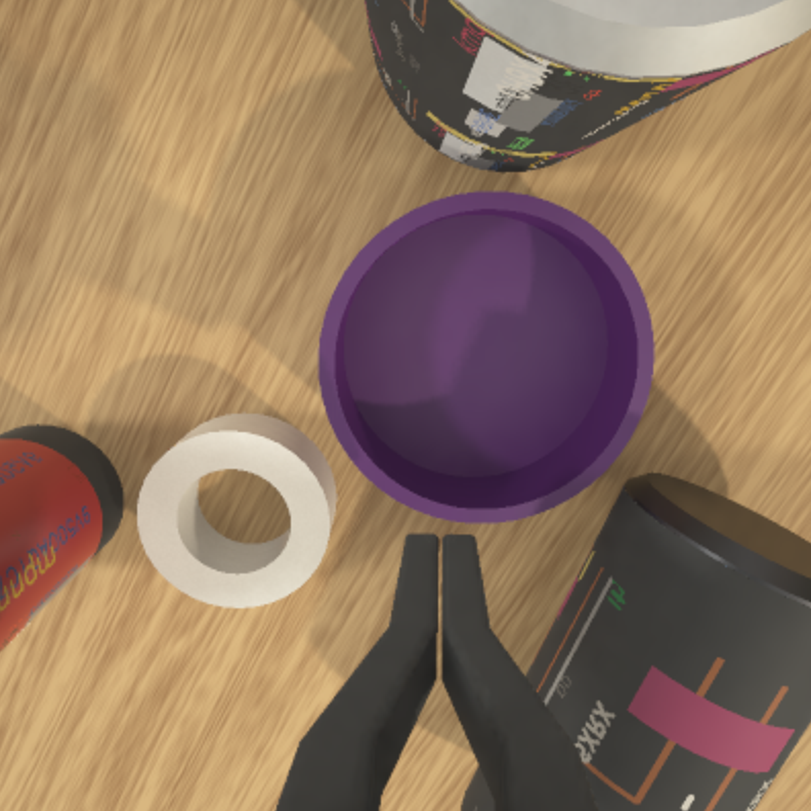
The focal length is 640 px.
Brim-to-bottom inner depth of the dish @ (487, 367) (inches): 0.9 inches
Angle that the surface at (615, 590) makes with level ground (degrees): 72°
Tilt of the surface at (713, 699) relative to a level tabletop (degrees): 17°
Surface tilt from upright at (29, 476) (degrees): 0°
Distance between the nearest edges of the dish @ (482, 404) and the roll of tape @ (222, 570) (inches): 0.6 inches
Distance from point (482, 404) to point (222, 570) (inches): 3.5 inches
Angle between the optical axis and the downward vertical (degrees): 14°
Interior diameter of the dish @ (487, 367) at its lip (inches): 3.0 inches
